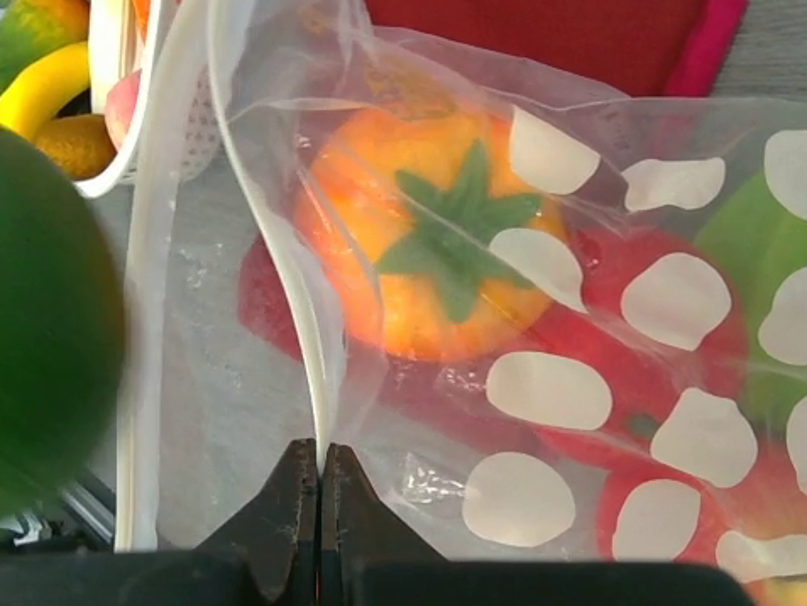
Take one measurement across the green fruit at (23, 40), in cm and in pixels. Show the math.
True span ≈ 4.6 cm
Edges: (5, 12), (37, 60)
Span in pixels = √((37 - 5)² + (60 - 12)²) = 58 px
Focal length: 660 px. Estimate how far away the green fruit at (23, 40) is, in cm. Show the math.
Depth = focal length · true span / span in pixels = 660 · 4.6 / 58 = 52.3 cm
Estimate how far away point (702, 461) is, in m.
0.222
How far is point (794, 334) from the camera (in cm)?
23.4
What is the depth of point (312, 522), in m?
0.096
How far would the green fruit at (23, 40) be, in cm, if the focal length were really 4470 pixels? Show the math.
Depth = focal length · true span / span in pixels = 4470 · 4.6 / 58 = 354.5 cm
